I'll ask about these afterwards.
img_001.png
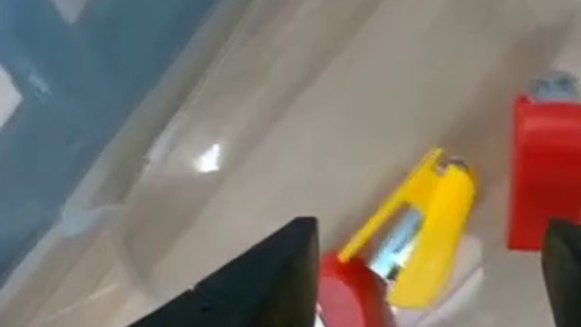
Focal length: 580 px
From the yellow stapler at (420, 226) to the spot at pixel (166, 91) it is 8.6 cm.
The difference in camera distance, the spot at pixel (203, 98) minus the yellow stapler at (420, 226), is 3.5 cm.
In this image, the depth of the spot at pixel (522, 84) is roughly 14.4 cm.
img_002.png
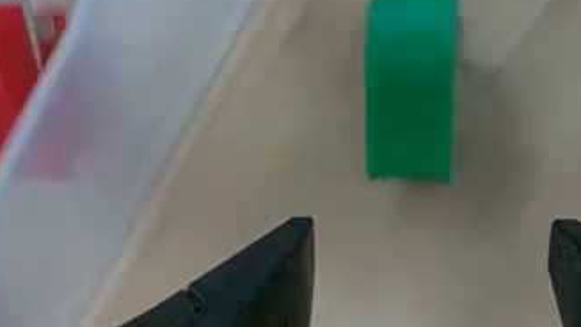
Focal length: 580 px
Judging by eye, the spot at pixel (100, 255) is 15.0 cm from the camera.
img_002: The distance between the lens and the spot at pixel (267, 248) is 9.3 cm.
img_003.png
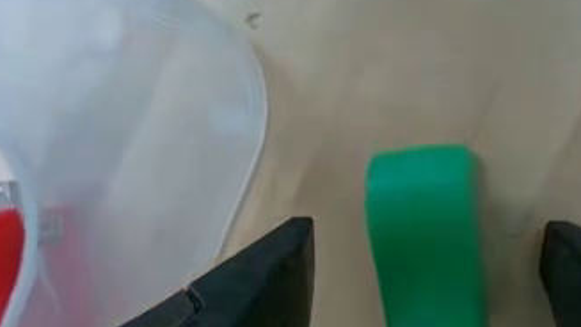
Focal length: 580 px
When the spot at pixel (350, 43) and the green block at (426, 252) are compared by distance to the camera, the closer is the green block at (426, 252).
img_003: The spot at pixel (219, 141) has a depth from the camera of 11.9 cm.
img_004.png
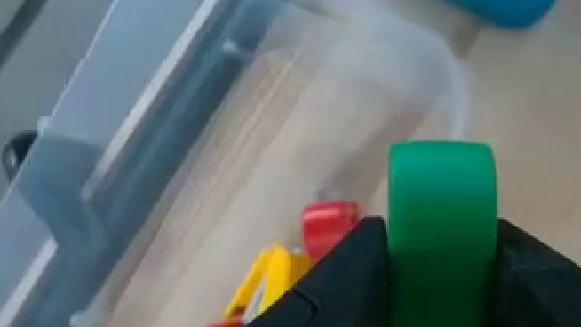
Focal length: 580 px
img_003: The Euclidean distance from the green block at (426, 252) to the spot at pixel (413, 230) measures 0.4 cm.
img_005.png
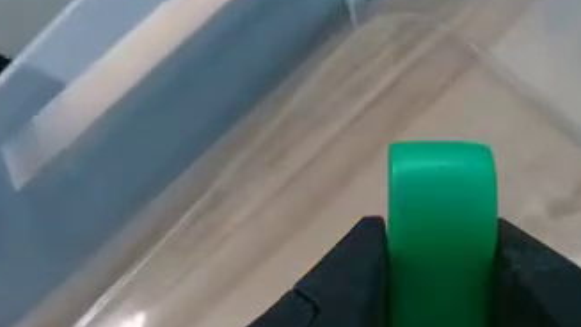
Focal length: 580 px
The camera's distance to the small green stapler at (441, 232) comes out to 8.8 cm.
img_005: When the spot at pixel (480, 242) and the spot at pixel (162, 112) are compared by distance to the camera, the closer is the spot at pixel (480, 242).
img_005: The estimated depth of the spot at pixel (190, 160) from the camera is 17.3 cm.
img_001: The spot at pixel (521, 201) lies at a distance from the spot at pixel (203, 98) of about 9.5 cm.
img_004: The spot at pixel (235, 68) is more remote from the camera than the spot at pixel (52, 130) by 5.7 cm.
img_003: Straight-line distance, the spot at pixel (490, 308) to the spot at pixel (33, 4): 11.7 cm.
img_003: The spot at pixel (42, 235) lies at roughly 12.9 cm from the camera.
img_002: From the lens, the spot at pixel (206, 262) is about 14.2 cm away.
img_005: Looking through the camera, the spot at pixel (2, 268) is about 16.4 cm away.
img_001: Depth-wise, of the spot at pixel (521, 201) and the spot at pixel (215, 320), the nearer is the spot at pixel (215, 320).
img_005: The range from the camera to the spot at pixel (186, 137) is 16.8 cm.
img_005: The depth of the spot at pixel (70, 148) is 15.5 cm.
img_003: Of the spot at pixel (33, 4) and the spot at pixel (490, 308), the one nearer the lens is the spot at pixel (490, 308).
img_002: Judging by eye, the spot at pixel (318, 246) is 13.4 cm from the camera.
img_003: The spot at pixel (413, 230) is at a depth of 8.7 cm.
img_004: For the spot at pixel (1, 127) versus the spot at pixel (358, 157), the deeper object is the spot at pixel (1, 127).
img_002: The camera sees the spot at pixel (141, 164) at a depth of 14.5 cm.
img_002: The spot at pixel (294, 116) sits 13.4 cm from the camera.
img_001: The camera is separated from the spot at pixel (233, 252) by 17.8 cm.
